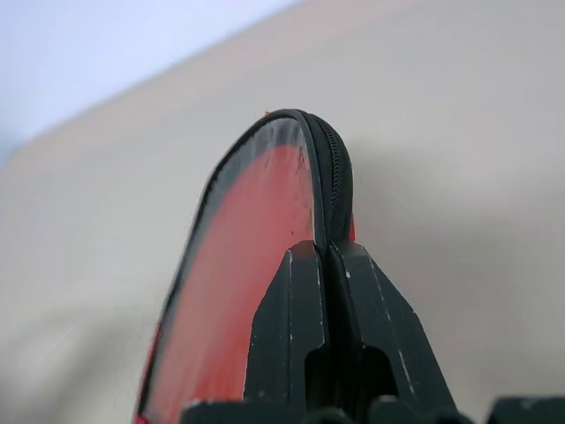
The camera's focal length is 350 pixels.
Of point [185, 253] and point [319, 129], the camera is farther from point [185, 253].
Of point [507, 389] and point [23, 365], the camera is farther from point [23, 365].
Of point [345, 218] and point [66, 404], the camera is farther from point [66, 404].
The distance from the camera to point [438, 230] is 19.7 cm.
